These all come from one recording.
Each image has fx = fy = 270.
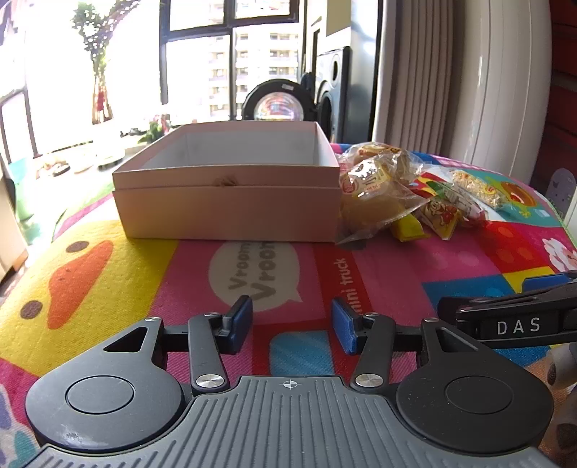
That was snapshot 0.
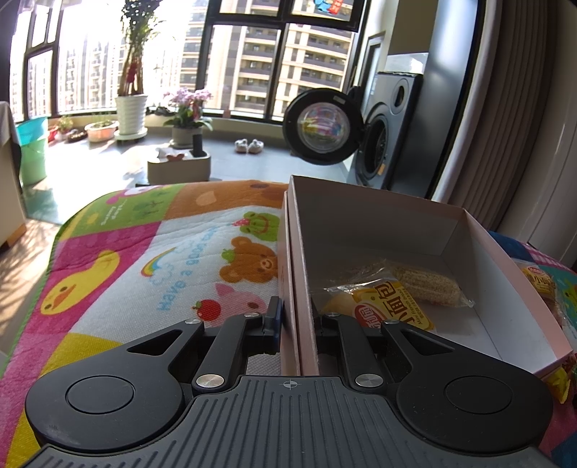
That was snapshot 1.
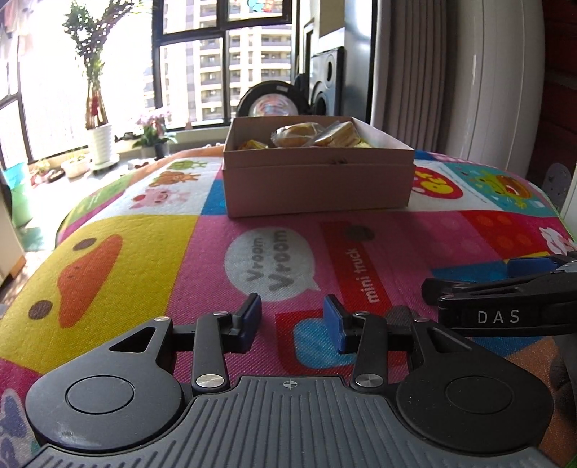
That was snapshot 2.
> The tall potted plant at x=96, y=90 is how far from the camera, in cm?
169.8
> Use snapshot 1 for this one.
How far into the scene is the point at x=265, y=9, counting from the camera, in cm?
171.5
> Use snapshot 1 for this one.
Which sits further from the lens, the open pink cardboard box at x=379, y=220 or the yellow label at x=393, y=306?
open pink cardboard box
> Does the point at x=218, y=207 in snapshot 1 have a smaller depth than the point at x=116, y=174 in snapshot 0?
No.
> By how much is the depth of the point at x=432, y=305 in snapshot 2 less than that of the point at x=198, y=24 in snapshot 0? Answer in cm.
166.8
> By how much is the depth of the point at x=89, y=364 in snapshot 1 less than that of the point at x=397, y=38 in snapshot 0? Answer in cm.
58.6
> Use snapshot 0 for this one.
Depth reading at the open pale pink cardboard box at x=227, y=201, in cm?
20.4
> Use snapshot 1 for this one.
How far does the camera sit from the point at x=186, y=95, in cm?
180.8
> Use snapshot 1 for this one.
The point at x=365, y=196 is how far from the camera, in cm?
23.1
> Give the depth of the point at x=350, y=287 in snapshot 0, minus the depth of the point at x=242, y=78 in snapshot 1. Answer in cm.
-194.6
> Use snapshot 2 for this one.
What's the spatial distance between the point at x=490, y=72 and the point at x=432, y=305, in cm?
81.9
